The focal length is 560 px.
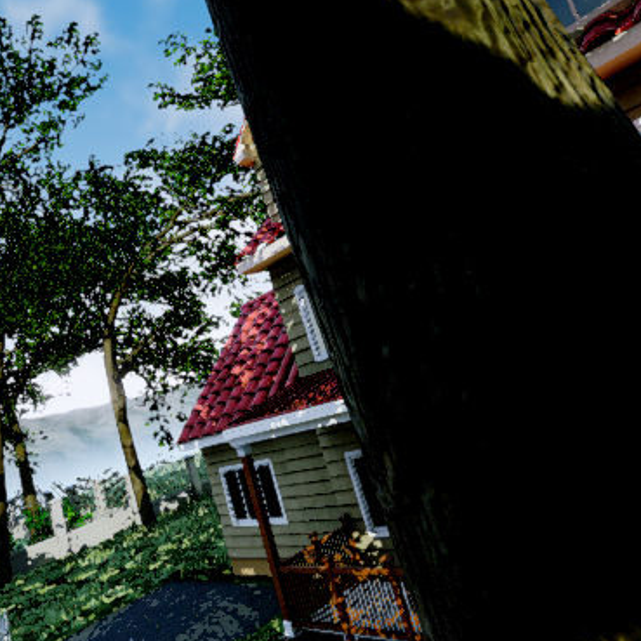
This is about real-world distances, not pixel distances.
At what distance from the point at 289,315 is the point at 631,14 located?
6.68 metres

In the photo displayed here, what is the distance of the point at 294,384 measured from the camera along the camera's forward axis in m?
9.86

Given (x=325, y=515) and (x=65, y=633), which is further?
(x=65, y=633)

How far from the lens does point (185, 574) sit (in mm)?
14826

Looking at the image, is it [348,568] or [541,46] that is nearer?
[541,46]

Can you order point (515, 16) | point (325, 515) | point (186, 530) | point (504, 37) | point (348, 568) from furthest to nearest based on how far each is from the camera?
point (186, 530) > point (325, 515) > point (348, 568) > point (515, 16) > point (504, 37)

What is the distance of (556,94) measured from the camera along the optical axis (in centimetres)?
85

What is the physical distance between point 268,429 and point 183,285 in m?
18.2

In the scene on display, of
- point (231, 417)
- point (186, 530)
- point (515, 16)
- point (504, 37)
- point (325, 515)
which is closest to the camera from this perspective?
point (504, 37)

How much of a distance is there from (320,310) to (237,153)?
33.1ft

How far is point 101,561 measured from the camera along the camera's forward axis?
19.2 meters

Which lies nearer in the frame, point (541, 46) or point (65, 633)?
point (541, 46)

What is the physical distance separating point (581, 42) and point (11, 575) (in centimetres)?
2261

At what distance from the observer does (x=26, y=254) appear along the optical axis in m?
20.9

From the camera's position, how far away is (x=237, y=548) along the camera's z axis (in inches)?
541

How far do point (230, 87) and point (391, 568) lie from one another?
3046 cm

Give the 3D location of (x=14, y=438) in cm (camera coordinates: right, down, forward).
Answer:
(-1591, 601, 2784)

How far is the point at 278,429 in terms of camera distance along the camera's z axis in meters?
8.06

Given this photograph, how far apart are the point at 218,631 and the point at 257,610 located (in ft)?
2.74

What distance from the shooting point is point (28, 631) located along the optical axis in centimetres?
1323

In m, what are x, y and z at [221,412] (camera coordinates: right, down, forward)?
(-2.47, 2.15, 13.41)

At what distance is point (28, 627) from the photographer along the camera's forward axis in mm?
13229

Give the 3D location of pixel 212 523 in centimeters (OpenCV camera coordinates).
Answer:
(-396, 707, 2003)
